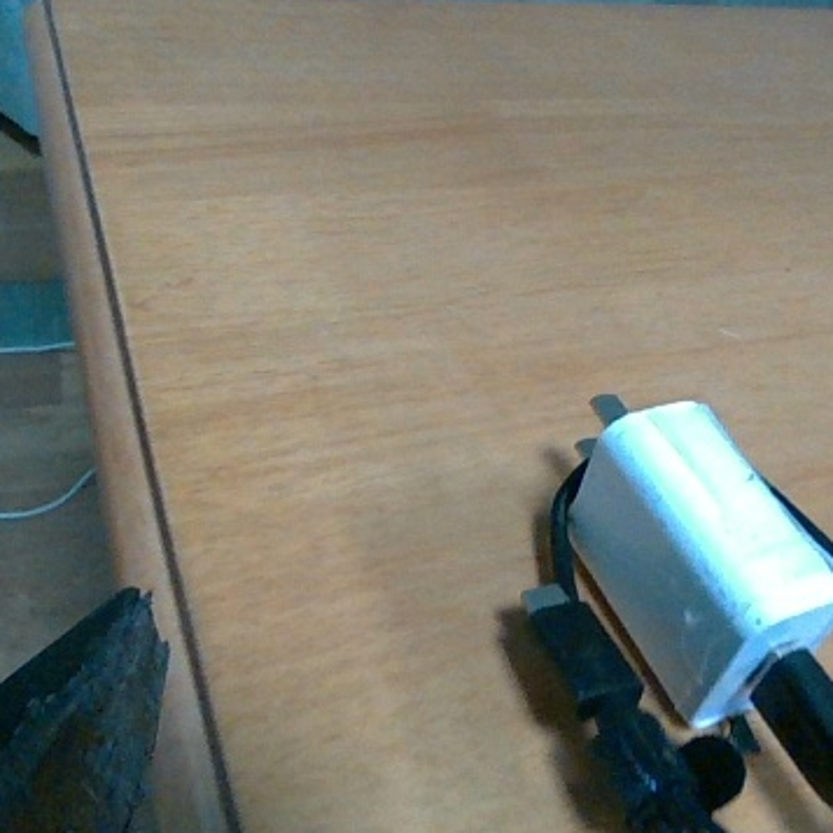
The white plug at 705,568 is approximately 5 cm in width.
